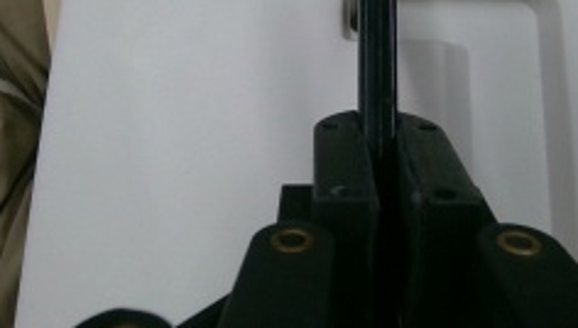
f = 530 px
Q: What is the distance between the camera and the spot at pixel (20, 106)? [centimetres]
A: roughly 43.6cm
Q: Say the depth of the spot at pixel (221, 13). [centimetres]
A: roughly 14.7cm
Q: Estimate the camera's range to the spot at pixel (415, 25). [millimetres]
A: roughly 144mm
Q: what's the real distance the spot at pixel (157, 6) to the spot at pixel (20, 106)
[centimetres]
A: roughly 33.7cm
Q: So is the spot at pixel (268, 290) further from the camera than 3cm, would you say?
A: yes
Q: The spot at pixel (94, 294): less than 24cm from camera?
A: yes
